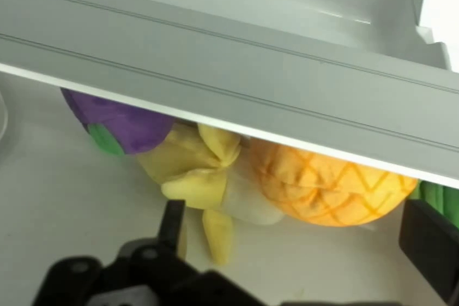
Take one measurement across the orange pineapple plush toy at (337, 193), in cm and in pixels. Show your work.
Physical size ≈ 8.1 cm
Endpoints: (255, 173), (394, 208)
Size in pixels = sqrt((394 - 255)^2 + (208 - 173)^2) = 143 px
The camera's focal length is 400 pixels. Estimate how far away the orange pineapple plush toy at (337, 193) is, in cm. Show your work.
Distance = focal length * physical size / size in pixels = 400 * 8.1 / 143 = 22.7 cm
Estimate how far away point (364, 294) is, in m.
0.308
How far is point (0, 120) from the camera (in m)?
0.336
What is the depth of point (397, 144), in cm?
19.7
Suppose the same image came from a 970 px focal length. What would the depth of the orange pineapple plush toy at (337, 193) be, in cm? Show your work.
Distance = focal length * physical size / size in pixels = 970 * 8.1 / 143 = 54.9 cm
